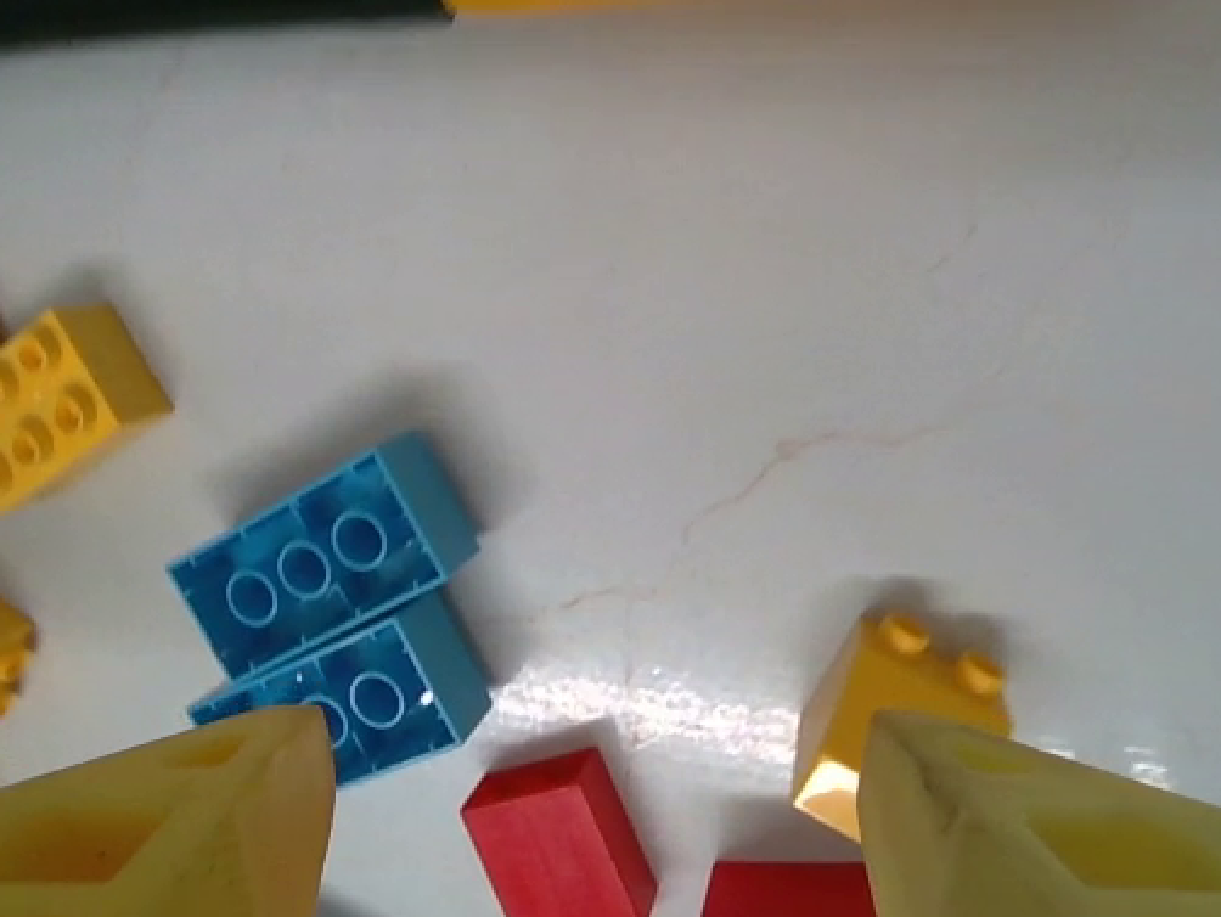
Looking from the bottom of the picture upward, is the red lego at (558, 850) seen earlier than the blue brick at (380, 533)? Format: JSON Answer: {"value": "yes"}
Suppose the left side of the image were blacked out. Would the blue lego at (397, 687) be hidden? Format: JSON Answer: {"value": "yes"}
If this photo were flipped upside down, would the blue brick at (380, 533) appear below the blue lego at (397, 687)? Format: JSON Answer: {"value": "yes"}
